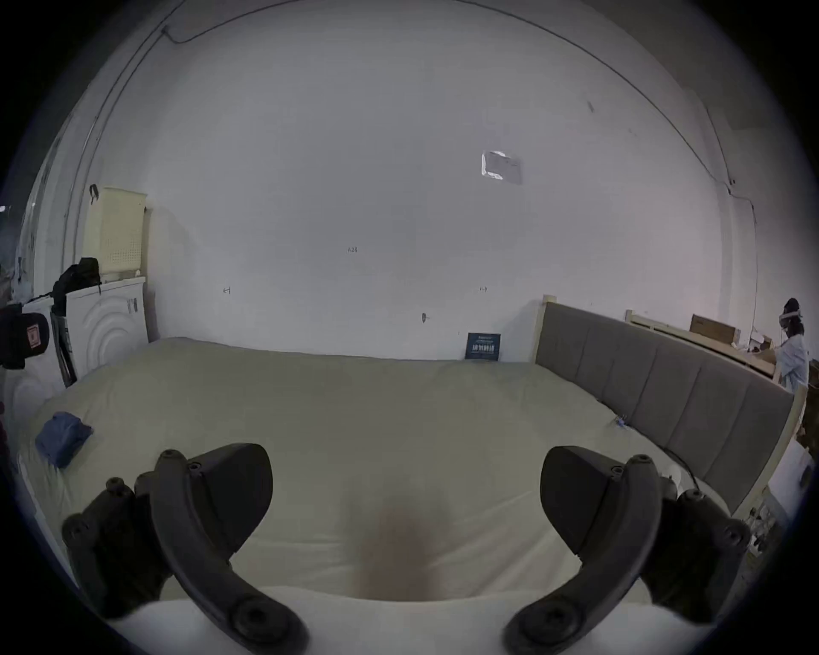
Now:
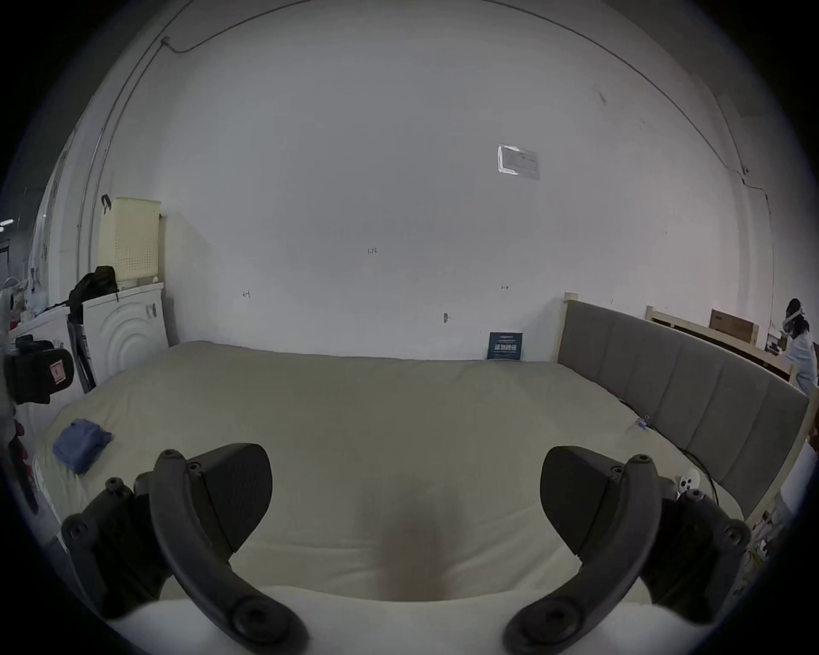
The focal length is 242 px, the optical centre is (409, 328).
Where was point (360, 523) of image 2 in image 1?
[340, 520]
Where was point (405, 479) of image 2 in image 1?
[384, 475]
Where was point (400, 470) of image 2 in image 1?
[379, 467]
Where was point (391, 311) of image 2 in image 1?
[371, 310]
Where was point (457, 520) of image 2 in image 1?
[437, 515]
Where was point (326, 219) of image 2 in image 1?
[309, 217]
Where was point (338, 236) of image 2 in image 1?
[321, 234]
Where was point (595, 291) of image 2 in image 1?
[574, 294]
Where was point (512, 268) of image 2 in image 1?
[492, 270]
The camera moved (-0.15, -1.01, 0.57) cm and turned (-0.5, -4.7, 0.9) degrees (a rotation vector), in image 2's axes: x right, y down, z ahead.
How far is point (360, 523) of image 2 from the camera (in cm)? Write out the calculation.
Same point in image 1: (340, 520)
Lens distortion: too large to triangulate
Depth by eye ≈ 30.2 cm
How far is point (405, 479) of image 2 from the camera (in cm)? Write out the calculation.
Same point in image 1: (384, 475)
Lens distortion: too large to triangulate
Depth by eye ≈ 40.8 cm
